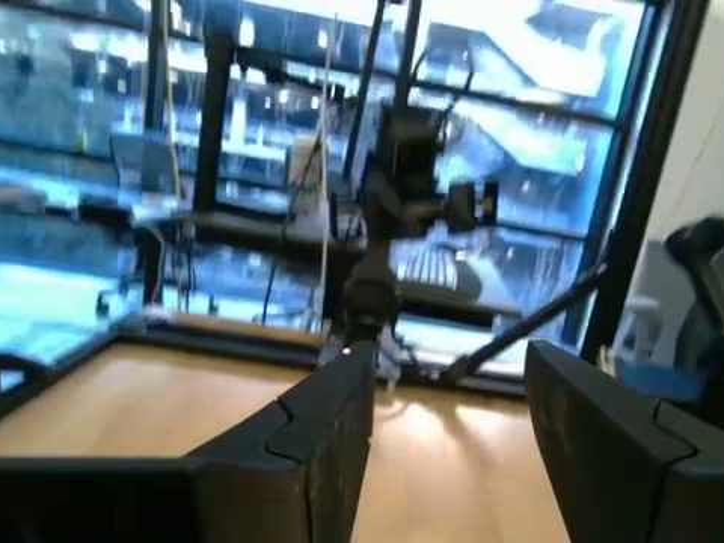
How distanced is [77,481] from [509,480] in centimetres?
60.0

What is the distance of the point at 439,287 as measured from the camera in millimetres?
1099

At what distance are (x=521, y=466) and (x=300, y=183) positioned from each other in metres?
1.151

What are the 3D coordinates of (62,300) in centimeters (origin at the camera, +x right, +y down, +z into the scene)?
(-184.8, 18.3, 321.9)

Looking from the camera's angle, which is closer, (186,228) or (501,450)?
(501,450)

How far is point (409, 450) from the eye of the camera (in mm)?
594

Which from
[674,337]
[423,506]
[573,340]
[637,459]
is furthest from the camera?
[674,337]

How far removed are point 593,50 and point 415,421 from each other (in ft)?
11.515

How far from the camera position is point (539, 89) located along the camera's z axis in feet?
11.042

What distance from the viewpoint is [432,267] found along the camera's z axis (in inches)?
49.68

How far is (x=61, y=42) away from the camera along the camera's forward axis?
10.847ft

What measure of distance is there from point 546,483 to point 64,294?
3.428 meters

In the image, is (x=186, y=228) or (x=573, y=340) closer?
(x=573, y=340)

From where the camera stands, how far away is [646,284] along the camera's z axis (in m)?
2.190

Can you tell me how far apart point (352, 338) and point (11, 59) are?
3.676 meters

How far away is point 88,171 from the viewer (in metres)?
3.460

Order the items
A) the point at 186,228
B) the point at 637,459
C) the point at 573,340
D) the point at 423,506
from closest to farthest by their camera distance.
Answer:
1. the point at 637,459
2. the point at 423,506
3. the point at 573,340
4. the point at 186,228

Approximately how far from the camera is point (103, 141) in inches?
134.98

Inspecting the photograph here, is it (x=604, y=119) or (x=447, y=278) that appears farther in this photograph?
(x=604, y=119)

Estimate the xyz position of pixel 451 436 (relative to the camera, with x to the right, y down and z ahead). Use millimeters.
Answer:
(119, 218, 634)

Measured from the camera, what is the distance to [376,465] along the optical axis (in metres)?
0.073

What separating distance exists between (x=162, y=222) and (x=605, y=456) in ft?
7.480

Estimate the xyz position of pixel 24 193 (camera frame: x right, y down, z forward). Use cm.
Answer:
(-130.8, -30.3, 204.1)
